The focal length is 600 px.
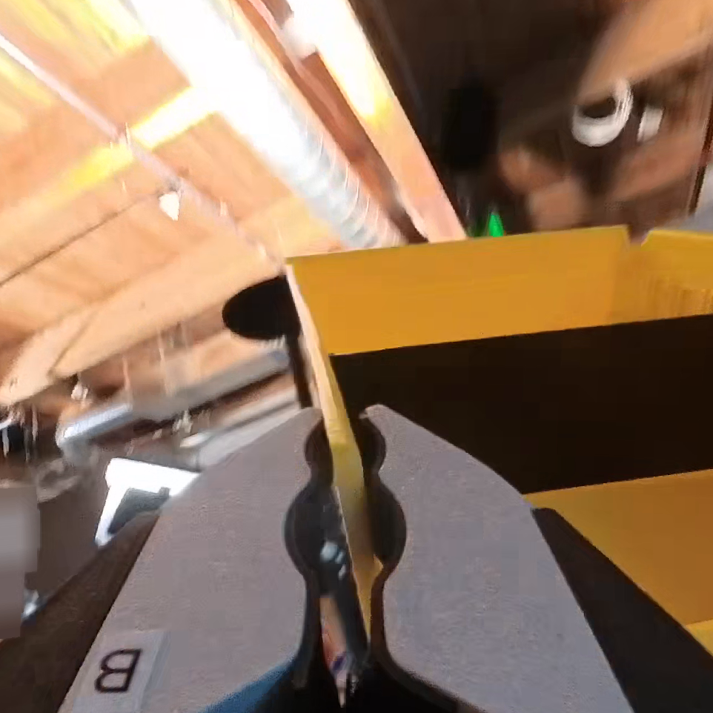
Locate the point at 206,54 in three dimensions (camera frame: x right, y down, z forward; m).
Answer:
(-0.469, -0.903, 2.037)

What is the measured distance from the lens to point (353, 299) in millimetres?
361

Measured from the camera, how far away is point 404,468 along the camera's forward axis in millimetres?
102

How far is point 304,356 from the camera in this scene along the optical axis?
6.218 feet

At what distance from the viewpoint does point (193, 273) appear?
407.7cm

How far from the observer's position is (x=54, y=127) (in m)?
2.975

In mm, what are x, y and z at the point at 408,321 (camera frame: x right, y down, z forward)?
(31, -17, 368)

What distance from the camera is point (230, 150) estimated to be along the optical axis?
3.510m

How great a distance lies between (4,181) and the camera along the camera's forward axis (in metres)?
3.041

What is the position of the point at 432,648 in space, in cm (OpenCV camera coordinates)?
(0.9, 3.6, 6.7)

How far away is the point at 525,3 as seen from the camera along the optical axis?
317.6cm

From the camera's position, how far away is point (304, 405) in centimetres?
187.9
